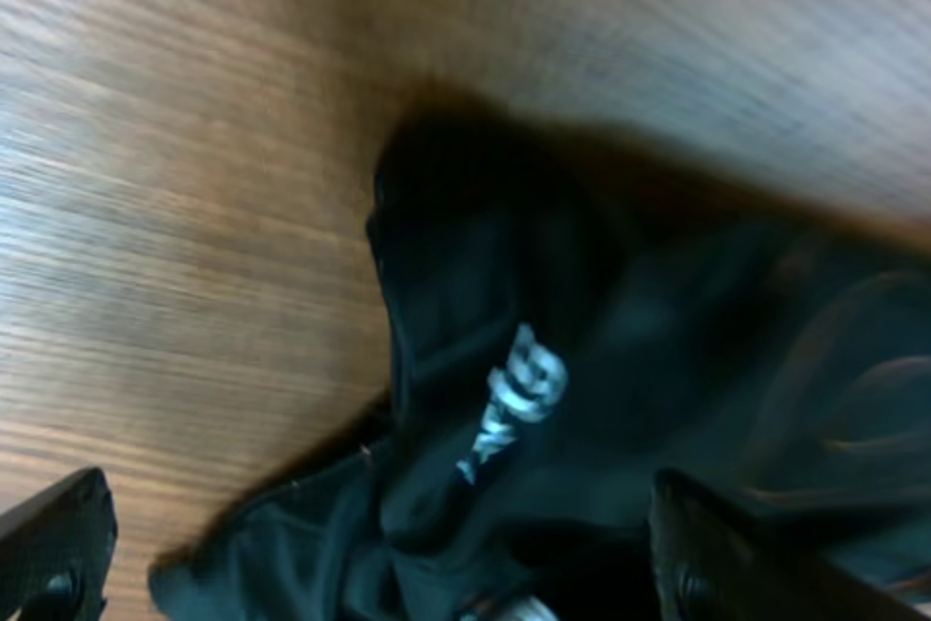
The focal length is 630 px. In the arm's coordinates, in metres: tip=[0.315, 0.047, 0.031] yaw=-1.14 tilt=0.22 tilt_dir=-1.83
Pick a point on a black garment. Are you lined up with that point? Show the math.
Black garment: at (778, 352)
Going straight down, the gripper lands at: (346, 326)
Offset right in the picture: about 0.079 m
Offset up in the picture: about 0.003 m
Picture right, in the arm's axes = (cos(yaw), sin(yaw)) = (cos(-1.14), sin(-1.14)) = (0.418, -0.909)
Picture up, in the arm's axes = (-sin(yaw), cos(yaw)) = (0.909, 0.418)
Move = offset right * picture right + offset up * picture up = 0.079 * (0.418, -0.909) + 0.003 * (0.909, 0.418) = (0.036, -0.071) m
Goal = tip + move = (0.315, 0.047) + (0.036, -0.071) = (0.351, -0.024) m
Length of the move = sqrt(0.036^2 + (-0.071)^2) = 0.080 m
Lined up (within 0.02 m)? 0.080 >= 0.02, so no
